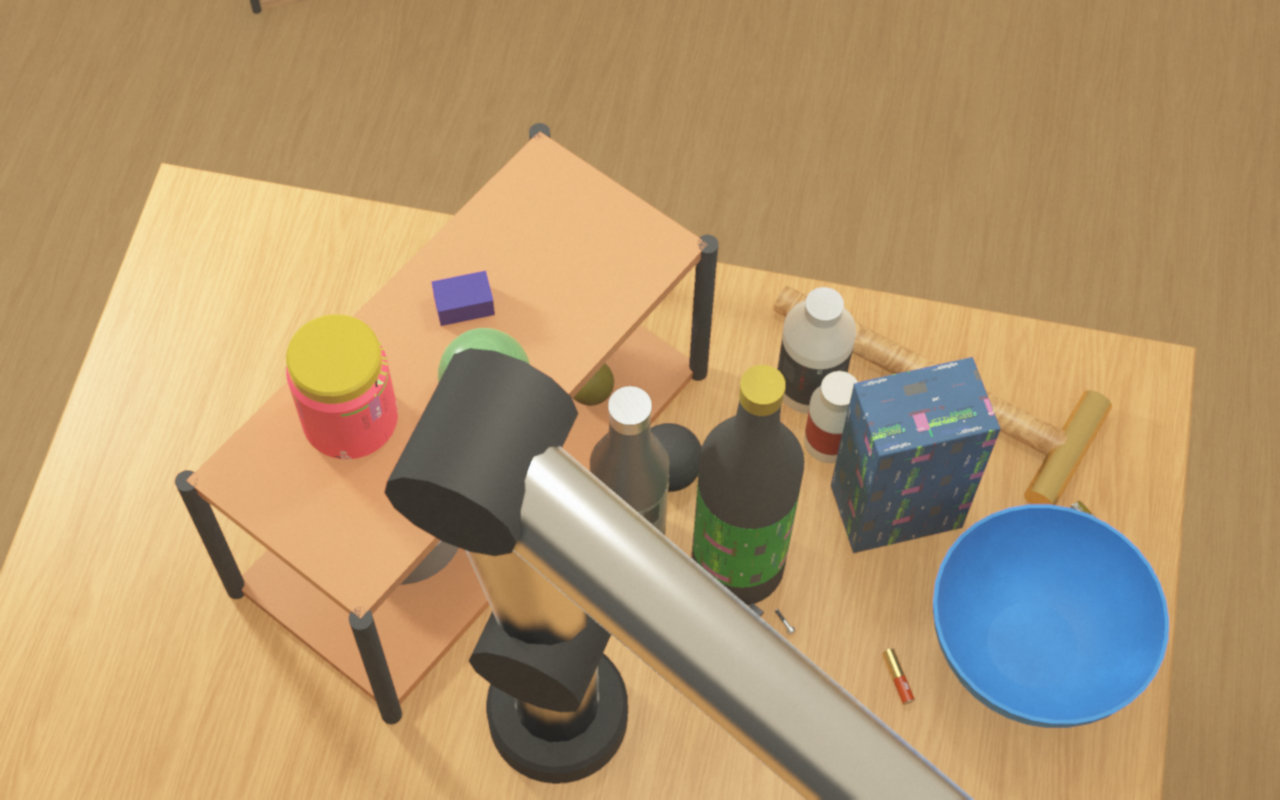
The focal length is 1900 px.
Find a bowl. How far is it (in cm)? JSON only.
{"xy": [1050, 616], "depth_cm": 151.2}
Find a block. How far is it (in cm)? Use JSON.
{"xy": [463, 298], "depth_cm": 139.1}
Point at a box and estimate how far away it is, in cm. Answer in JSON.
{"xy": [913, 453], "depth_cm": 139.4}
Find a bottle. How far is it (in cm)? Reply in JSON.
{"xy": [828, 416], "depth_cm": 151.8}
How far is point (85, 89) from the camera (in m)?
2.765
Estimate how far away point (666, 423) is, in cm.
154.3
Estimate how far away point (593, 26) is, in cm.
282.9
